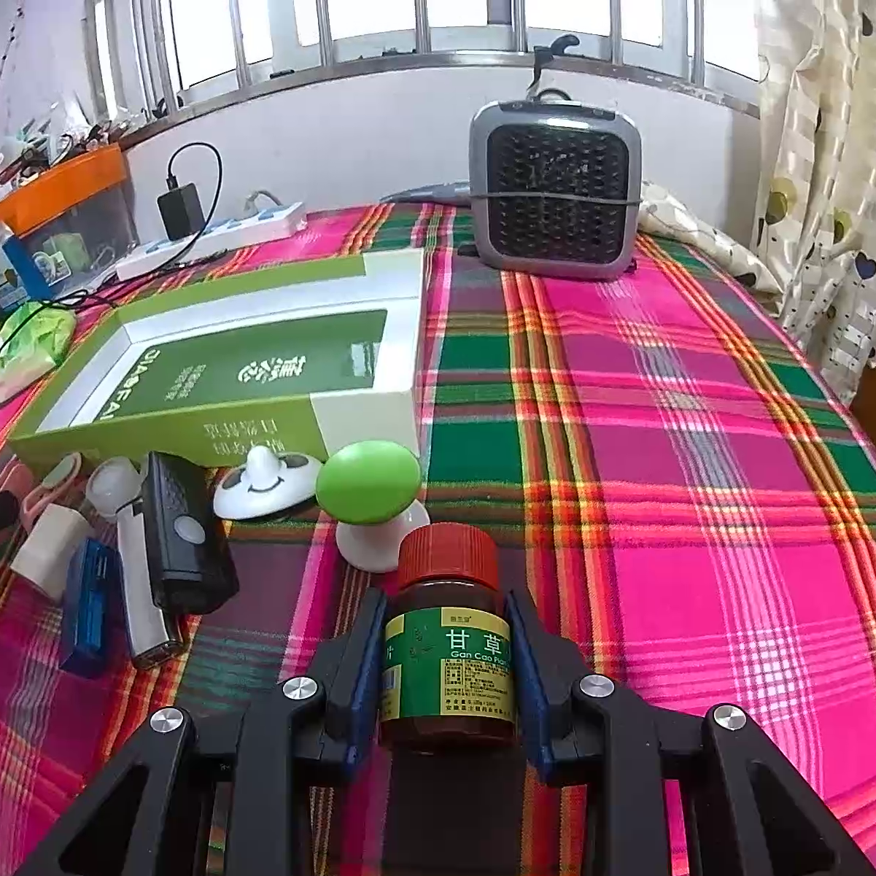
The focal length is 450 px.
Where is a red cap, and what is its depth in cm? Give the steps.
Pixel: (438, 551)
Edge pixels: (399, 555), (497, 556)
Size in pixels = sqrt((497 - 399)^2 + (556 - 555)^2) = 98 px
Real size: about 2.5 cm
Distance = focal length * real size / size in pixels = 450 * 2.5 / 98 = 11.5 cm
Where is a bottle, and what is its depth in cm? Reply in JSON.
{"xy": [446, 686], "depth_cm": 8.6}
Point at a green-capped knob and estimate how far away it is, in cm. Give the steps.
Pixel: (370, 482)
Edge pixels: (316, 482), (420, 482)
Size in pixels = 420 - 316 = 104 px
Real size: about 3.3 cm
Distance = focal length * real size / size in pixels = 450 * 3.3 / 104 = 14.3 cm
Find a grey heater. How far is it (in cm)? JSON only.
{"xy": [552, 169], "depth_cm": 22.8}
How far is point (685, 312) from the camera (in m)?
0.262
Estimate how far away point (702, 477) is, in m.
0.166
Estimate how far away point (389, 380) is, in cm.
21.4
